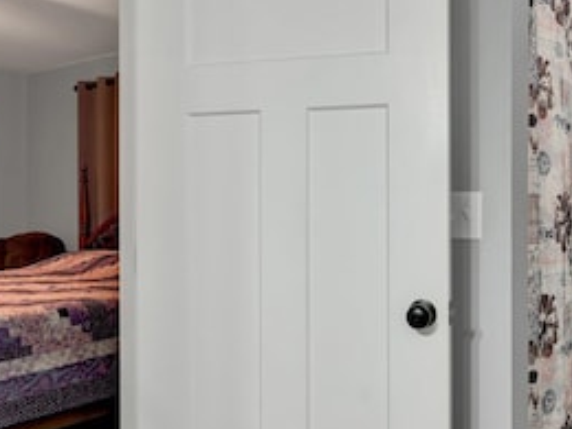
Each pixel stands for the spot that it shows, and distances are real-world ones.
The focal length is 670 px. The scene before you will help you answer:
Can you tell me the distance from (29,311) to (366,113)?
2.13 metres

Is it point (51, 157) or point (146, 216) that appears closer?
point (146, 216)

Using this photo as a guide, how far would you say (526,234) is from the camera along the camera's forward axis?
164cm

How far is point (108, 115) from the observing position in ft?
17.2

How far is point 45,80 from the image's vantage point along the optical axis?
602cm

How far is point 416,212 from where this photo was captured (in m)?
1.45

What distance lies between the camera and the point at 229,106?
1.64 m

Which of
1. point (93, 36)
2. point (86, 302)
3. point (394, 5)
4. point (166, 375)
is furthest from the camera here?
point (93, 36)

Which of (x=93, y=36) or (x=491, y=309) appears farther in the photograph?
(x=93, y=36)

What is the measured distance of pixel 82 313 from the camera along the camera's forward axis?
10.7 feet

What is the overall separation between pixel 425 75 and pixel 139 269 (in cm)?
87

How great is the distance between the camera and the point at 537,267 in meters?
1.86

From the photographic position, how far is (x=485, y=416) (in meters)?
1.60

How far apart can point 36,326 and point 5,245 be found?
2.91 m

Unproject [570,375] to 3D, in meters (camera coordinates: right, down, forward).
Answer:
(0.95, 0.54, 2.11)

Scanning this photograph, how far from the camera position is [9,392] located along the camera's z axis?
2917mm

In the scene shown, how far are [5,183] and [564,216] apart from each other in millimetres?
5161

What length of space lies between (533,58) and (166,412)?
1371 mm

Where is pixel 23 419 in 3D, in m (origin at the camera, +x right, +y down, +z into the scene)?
(-1.05, 0.84, 2.97)

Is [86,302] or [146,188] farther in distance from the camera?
[86,302]

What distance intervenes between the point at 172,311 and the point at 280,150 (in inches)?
19.4

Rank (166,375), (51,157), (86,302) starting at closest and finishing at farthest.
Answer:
(166,375)
(86,302)
(51,157)

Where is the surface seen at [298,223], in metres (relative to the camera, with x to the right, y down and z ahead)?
(0.04, 0.02, 1.58)
